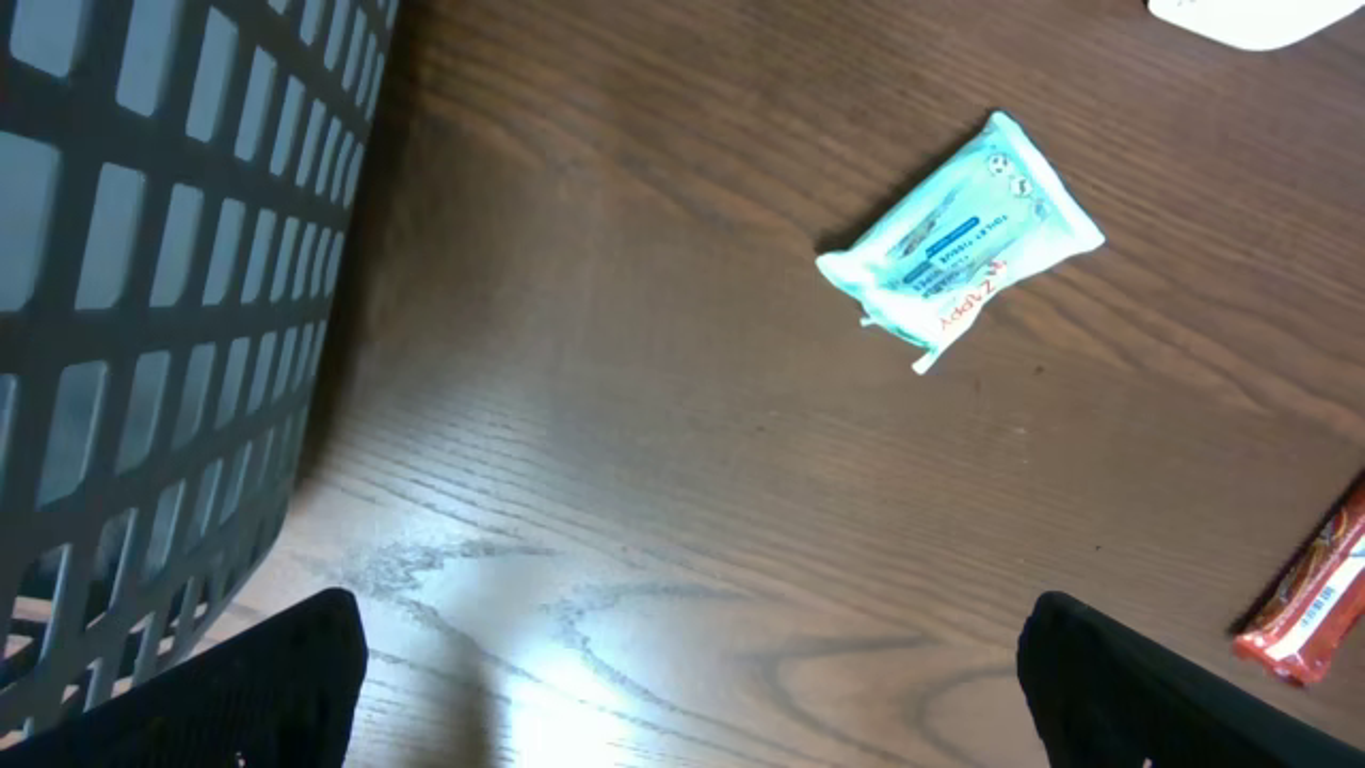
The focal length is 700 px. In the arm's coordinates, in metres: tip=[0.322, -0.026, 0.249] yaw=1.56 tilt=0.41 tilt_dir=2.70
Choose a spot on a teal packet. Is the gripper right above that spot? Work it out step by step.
Teal packet: pixel (988, 225)
Where the gripper would land: (593, 408)
Error right in the picture ~ 0.192 m
Error up in the picture ~ 0.093 m
Picture right, in the arm's axes = (cos(yaw), sin(yaw)) = (cos(1.56), sin(1.56)) = (0.011, 1.000)
Picture up, in the arm's axes = (-sin(yaw), cos(yaw)) = (-1.000, 0.011)
Move = error right * picture right + error up * picture up = 0.192 * (0.011, 1.000) + 0.093 * (-1.000, 0.011) = (-0.091, 0.193) m
Target = tip + move = (0.322, -0.026) + (-0.091, 0.193) = (0.231, 0.167) m
Distance to move = sqrt((-0.091)**2 + 0.193**2) = 0.213 m
Lined up (within 0.02 m)? 0.213 >= 0.02, so no
